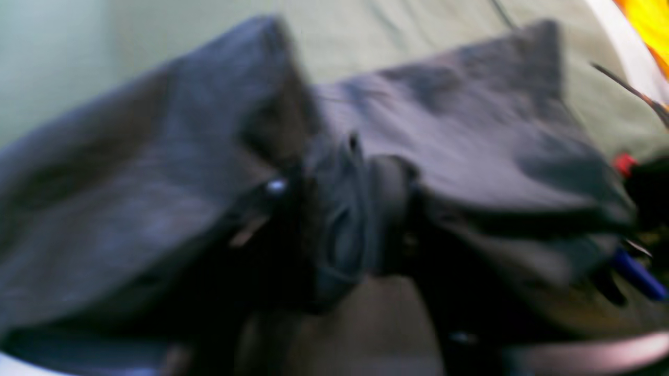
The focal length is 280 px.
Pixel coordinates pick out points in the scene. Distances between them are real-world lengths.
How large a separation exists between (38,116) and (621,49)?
2.024 ft

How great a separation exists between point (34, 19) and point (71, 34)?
2.2 centimetres

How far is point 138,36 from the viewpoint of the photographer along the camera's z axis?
179 mm

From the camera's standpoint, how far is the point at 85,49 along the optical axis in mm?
167

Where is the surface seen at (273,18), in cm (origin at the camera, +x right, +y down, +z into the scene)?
(-5.2, -13.4, 21.8)

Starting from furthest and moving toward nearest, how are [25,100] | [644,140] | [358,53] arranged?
[644,140] > [358,53] > [25,100]

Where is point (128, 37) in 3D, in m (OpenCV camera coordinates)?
(-0.134, -0.097, 0.177)

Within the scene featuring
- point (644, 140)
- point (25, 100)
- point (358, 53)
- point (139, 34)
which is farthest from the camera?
point (644, 140)

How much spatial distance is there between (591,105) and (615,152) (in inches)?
2.34

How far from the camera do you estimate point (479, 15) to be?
317mm

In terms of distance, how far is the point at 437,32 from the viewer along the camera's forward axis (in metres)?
0.28

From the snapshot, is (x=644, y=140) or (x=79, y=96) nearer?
(x=79, y=96)

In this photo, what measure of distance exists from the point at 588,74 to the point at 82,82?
0.49 meters

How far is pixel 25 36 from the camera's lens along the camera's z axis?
159 millimetres

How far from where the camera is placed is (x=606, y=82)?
13.52 inches

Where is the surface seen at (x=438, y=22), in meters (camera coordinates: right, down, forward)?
(0.100, -0.173, 0.289)

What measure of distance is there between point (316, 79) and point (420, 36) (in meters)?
0.13

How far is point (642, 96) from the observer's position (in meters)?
0.35

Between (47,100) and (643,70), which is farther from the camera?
(643,70)

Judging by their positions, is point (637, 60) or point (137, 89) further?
point (637, 60)

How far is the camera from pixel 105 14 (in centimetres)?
17.8

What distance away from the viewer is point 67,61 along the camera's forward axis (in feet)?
0.53

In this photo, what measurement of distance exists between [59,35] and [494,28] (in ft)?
1.25
